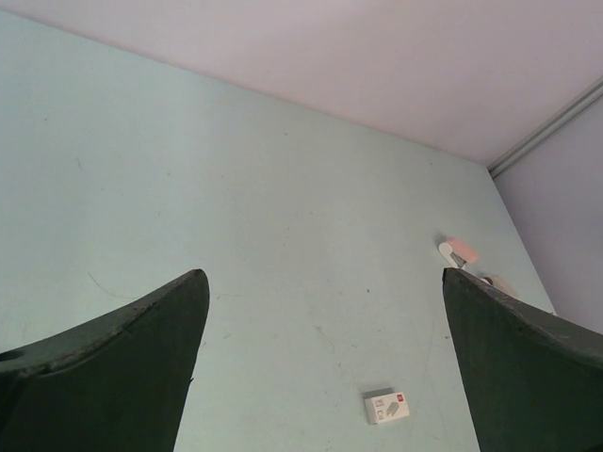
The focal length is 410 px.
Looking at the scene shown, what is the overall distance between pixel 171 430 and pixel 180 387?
12mm

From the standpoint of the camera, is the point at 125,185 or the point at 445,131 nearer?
the point at 125,185

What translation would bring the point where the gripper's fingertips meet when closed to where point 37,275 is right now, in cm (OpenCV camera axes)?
(-26.6, 3.0, 26.1)

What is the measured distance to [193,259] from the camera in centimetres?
49.7

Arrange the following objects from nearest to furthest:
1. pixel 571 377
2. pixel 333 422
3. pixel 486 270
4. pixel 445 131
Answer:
pixel 571 377, pixel 333 422, pixel 486 270, pixel 445 131

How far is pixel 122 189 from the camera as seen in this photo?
50.2 centimetres

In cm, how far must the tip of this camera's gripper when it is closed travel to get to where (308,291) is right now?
41.0

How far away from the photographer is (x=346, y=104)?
78.3 centimetres

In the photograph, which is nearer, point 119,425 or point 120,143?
point 119,425

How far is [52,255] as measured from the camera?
427 mm

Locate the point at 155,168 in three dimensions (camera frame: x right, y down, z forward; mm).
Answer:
(-189, -76, 541)

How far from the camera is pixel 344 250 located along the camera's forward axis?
2.047 ft

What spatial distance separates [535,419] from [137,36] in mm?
683

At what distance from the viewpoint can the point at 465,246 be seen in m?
0.72

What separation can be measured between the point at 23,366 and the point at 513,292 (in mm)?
846

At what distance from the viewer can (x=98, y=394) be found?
0.08 metres

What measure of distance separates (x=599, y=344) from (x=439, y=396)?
55.6cm

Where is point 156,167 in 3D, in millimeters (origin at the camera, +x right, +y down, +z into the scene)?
(-188, -77, 542)

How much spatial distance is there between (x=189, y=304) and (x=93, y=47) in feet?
1.98

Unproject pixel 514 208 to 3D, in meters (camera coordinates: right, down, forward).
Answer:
(0.540, -0.044, 0.987)

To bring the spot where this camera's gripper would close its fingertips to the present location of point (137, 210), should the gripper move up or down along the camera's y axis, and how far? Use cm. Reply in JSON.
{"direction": "up", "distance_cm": 3.7}

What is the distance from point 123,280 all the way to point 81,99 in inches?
10.21

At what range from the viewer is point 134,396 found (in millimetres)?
95

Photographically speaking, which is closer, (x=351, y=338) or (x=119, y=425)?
(x=119, y=425)

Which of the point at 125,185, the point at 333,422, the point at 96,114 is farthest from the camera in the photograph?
the point at 96,114

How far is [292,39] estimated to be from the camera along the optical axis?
647 mm

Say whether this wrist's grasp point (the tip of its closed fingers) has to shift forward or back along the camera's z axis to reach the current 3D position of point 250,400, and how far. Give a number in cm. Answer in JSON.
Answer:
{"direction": "forward", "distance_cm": 29.3}
